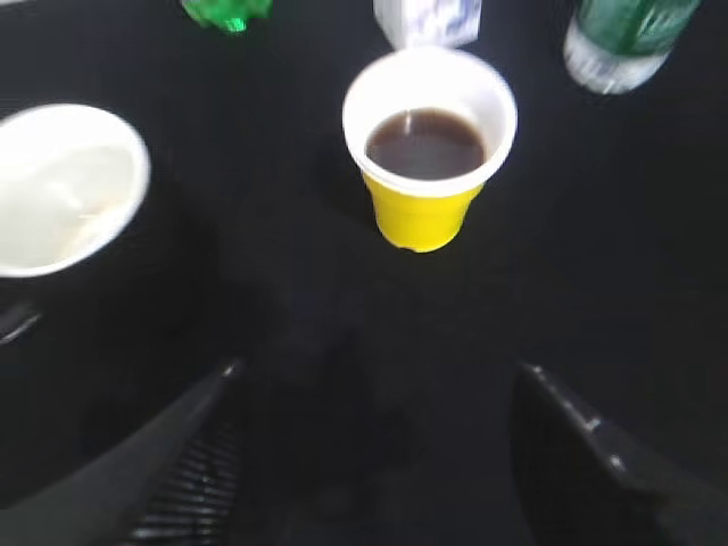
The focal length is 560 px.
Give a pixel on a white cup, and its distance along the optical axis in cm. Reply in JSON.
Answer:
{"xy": [57, 188], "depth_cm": 23.8}

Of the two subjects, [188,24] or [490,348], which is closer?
[490,348]

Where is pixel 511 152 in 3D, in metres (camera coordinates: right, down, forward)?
(0.086, -0.059, 0.328)

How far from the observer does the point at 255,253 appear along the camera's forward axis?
12.05 inches

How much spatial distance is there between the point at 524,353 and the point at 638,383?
0.175 ft

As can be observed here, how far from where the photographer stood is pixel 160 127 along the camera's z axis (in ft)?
1.134

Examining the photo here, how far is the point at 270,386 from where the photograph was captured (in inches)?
10.83

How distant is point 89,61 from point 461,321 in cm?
29.3

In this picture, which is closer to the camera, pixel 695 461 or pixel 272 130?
pixel 695 461

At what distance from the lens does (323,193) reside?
320 mm

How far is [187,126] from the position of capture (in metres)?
0.345

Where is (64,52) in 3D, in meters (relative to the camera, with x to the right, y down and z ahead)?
(-0.199, -0.134, 0.375)

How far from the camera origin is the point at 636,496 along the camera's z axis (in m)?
0.069

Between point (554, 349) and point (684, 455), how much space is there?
70mm

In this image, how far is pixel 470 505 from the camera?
0.818 feet

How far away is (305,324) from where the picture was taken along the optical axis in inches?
11.32
